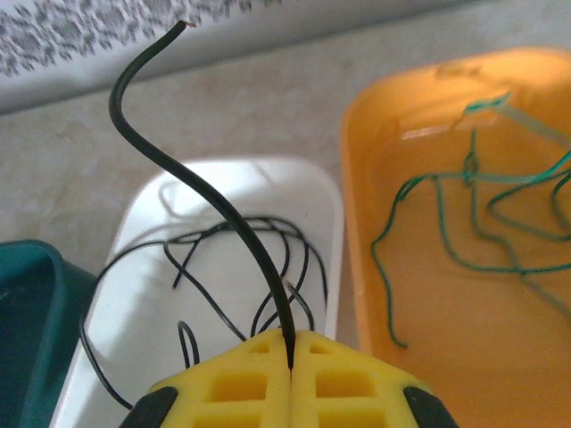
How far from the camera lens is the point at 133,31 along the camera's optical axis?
1.319 ft

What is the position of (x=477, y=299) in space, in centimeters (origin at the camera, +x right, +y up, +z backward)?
(12.7, -5.4, -22.9)

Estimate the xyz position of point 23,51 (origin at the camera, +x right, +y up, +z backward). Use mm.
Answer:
(-321, 204, -426)

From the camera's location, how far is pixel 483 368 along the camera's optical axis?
0.697ft

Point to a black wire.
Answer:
(225, 205)

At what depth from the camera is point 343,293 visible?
0.26 meters

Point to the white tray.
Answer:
(332, 232)

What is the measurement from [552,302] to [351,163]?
152 mm

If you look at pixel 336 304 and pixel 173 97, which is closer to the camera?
pixel 336 304

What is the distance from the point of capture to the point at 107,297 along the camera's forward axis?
238mm

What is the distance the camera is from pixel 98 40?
0.41 meters

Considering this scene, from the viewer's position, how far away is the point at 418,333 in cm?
23.0

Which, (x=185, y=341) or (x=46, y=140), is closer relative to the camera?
(x=185, y=341)

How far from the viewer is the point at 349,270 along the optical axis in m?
0.24

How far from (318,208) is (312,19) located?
243 mm

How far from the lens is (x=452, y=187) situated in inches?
10.42

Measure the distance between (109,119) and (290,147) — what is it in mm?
241

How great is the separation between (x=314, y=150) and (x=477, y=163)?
0.437ft

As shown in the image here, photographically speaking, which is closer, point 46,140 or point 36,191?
point 36,191
